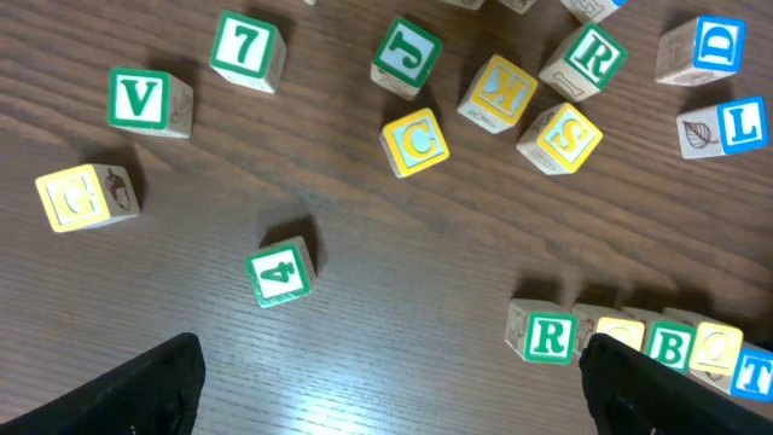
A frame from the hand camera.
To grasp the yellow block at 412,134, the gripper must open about 3cm.
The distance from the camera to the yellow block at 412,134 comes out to 22cm.
